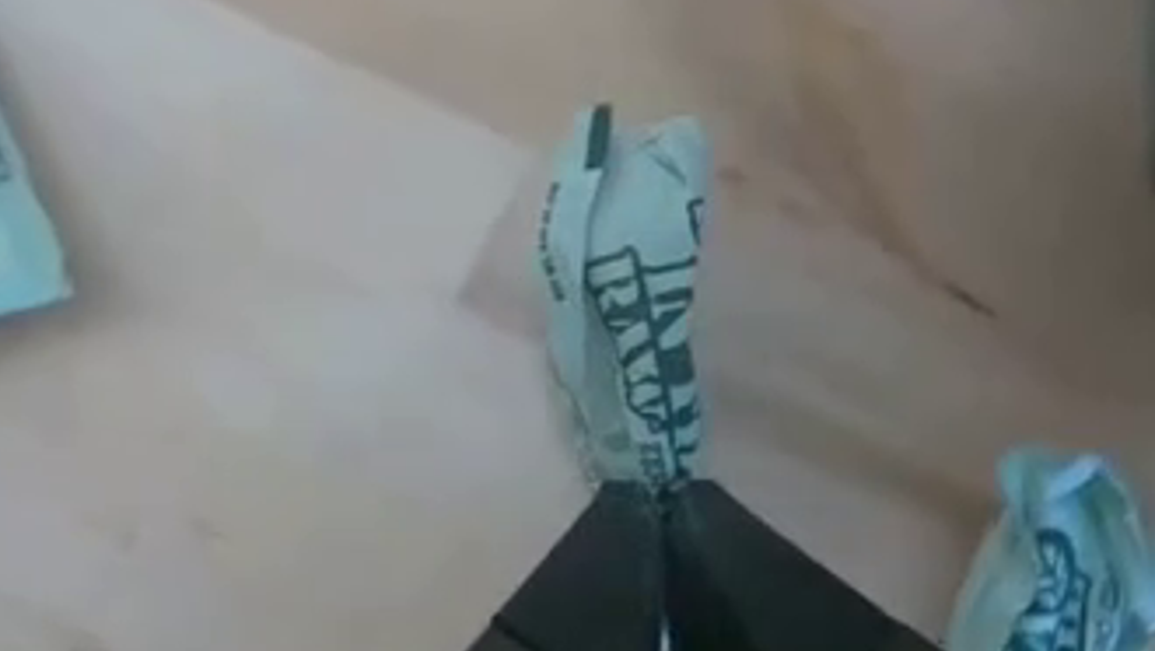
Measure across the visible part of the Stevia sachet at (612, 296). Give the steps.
Actual size ≈ 1.6 cm
Opposite edges: (546, 295), (693, 299)
Size in the image = √((693 - 546)² + (299 - 295)²) = 147 px
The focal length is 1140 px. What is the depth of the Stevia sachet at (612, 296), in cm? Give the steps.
Depth = focal length × actual size / size in the image = 1140 × 1.6 / 147 = 12.4 cm
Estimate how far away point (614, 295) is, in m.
0.122
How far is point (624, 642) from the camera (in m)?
0.072
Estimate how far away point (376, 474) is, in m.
0.122
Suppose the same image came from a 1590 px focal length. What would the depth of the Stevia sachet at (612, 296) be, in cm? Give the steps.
Depth = focal length × actual size / size in the image = 1590 × 1.6 / 147 = 17.3 cm
